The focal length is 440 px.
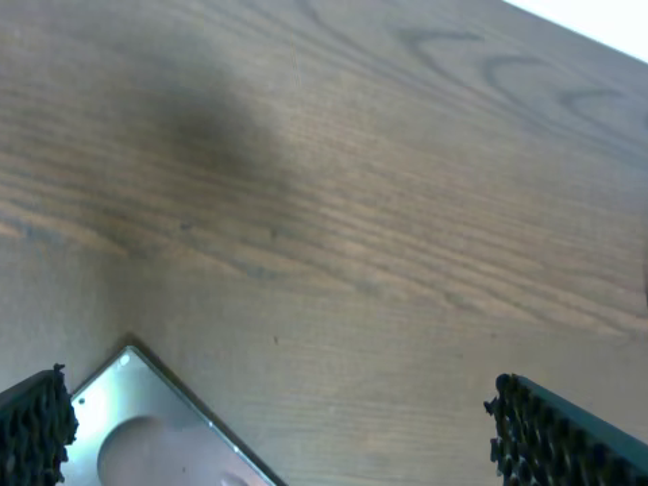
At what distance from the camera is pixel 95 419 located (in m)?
0.233

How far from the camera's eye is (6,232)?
9.68 inches

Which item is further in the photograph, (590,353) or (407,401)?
(590,353)

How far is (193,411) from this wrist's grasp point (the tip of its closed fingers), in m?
0.187

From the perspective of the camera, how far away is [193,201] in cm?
29.8

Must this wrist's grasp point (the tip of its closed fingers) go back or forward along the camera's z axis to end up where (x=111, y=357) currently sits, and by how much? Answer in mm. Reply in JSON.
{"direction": "forward", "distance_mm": 158}

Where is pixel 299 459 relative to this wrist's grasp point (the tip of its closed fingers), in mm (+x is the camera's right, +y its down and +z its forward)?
(-9, 107, 188)

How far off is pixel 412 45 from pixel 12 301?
39.2 cm

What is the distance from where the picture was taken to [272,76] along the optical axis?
0.350 m

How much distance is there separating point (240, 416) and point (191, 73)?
0.246 meters

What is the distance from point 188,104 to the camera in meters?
0.314

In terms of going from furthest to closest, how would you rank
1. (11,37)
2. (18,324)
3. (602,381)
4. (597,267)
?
(597,267) → (602,381) → (11,37) → (18,324)

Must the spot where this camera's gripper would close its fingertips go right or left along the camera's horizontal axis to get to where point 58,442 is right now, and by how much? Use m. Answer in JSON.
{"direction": "left", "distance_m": 0.047}

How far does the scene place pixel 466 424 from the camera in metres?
0.340

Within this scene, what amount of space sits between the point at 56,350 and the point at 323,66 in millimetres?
293

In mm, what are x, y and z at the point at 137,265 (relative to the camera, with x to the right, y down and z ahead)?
(-119, 14, 272)

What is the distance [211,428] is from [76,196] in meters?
0.167

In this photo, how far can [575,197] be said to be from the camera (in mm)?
461

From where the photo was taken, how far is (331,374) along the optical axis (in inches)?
12.07

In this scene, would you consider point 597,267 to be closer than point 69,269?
No

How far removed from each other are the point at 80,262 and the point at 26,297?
35 mm

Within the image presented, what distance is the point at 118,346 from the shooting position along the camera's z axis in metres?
0.256

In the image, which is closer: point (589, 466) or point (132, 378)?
point (589, 466)

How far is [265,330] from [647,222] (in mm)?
448

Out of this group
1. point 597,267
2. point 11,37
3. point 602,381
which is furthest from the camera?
point 597,267

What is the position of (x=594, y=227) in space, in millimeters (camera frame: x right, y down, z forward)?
(273, -16, 460)

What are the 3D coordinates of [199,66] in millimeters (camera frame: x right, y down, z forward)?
(-95, -134, 326)
